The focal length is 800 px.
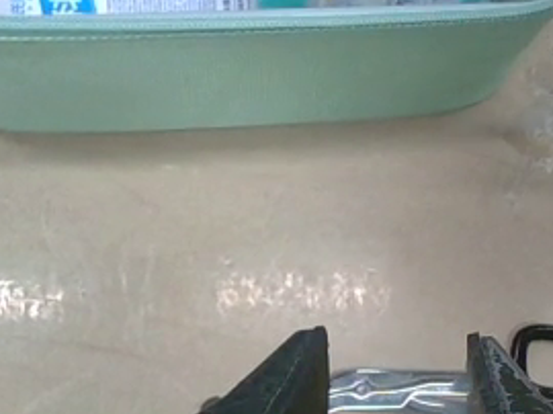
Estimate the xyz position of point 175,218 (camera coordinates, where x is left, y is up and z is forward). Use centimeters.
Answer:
(3.6, -0.4, 30.5)

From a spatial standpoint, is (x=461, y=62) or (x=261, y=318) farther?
(x=261, y=318)

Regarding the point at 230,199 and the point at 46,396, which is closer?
the point at 46,396

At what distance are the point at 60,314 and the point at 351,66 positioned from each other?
0.431ft

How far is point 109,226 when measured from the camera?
0.302 meters

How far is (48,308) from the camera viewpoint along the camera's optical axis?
0.961ft

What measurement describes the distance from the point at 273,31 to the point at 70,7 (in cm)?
8.6

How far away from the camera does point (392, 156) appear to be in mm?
319

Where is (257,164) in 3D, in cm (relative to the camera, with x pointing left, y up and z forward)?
(0.6, 1.6, 31.3)

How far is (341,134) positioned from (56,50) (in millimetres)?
115

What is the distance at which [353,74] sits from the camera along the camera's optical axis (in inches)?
10.70

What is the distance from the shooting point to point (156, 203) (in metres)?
0.306

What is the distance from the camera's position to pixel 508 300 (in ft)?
1.009

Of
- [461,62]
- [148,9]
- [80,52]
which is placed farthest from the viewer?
[148,9]

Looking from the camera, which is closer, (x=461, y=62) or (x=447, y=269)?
(x=461, y=62)

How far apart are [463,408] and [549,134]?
0.122m

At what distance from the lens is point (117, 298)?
0.971 feet

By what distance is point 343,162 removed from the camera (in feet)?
1.038

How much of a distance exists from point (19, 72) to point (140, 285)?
0.083m

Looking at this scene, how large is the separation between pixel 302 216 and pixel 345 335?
48 mm

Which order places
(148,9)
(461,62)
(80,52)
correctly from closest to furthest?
(80,52) → (461,62) → (148,9)

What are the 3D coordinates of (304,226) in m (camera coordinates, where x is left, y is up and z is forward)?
(-0.011, -0.007, 0.308)

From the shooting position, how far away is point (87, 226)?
0.989 feet
